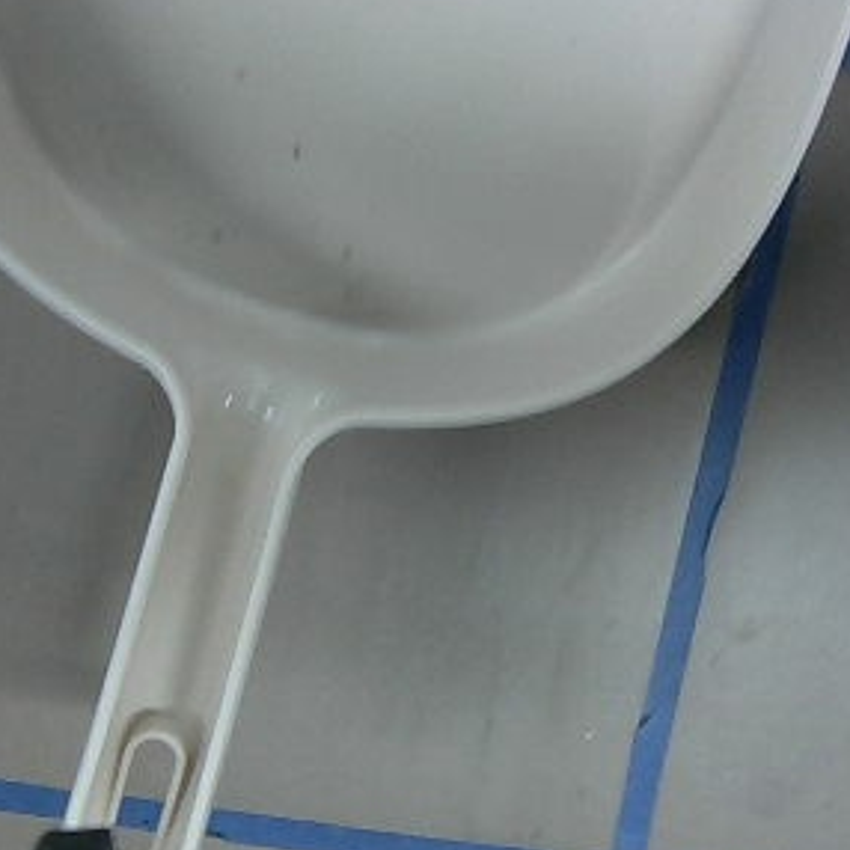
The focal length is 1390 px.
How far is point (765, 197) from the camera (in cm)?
36.9
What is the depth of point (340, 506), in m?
0.39
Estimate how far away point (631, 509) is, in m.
0.40
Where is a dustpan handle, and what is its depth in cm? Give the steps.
Pixel: (188, 631)
Opposite edges: (115, 650), (241, 685)
Apparent size = sqrt((241 - 115)**2 + (685 - 650)**2) = 131 px
Actual size ~ 3.0 cm
Distance from the camera = focal length * actual size / apparent size = 1390 * 3.0 / 131 = 31.8 cm
